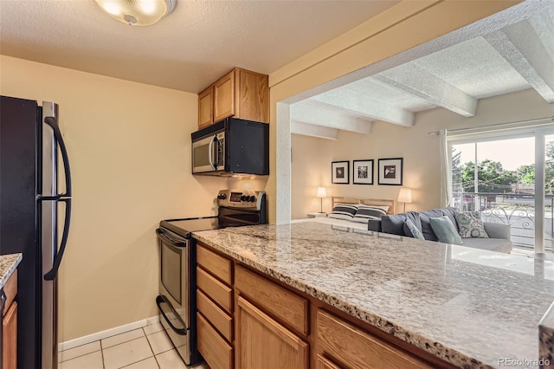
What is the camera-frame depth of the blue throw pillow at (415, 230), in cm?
280.1
